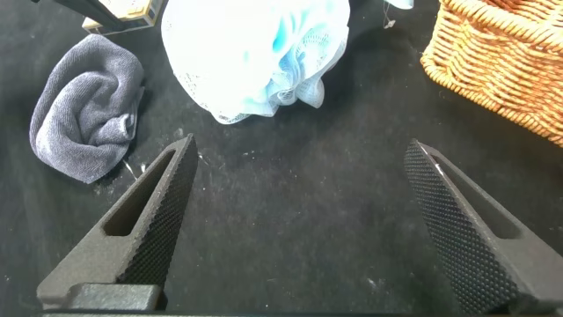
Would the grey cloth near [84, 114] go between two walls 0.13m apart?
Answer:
Yes
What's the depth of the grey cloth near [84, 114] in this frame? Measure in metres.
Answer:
0.255m
